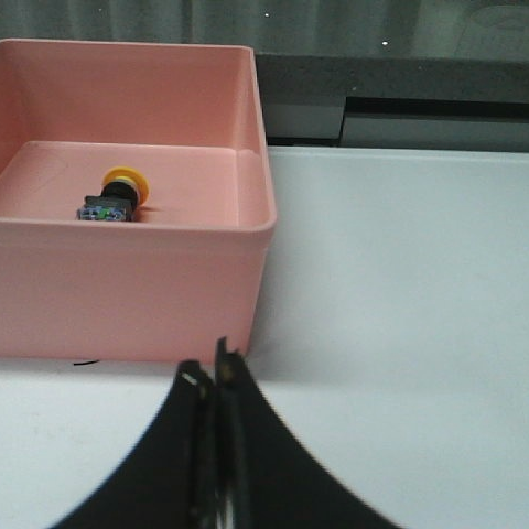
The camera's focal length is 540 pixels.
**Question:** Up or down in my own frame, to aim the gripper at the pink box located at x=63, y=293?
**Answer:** Down

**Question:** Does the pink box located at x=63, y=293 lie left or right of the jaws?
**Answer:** Left

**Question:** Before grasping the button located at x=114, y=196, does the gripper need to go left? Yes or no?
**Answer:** Yes

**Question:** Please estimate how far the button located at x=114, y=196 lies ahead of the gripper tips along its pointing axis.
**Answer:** 0.305 m

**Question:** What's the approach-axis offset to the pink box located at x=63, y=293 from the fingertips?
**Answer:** 0.158 m

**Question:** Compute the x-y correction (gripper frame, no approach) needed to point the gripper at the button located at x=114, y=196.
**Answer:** 0.073 m left and 0.035 m down

